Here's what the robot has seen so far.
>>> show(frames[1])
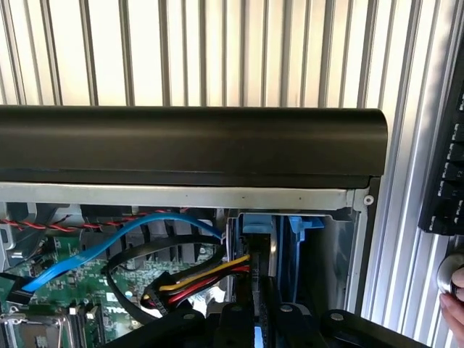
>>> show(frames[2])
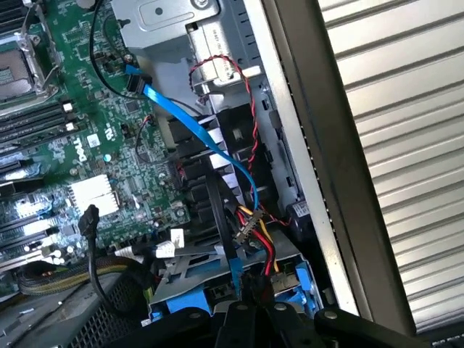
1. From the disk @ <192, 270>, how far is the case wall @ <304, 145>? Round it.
About 14 cm.
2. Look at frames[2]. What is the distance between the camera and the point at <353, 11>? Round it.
About 35 cm.
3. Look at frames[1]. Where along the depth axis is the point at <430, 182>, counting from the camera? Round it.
About 30 cm.
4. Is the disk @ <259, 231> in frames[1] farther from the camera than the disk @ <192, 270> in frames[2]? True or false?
False.
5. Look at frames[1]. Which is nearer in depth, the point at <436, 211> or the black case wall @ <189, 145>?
The black case wall @ <189, 145>.
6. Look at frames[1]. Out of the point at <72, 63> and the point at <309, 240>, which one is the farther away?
The point at <72, 63>.
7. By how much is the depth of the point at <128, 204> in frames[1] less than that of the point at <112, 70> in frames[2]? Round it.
17 cm.
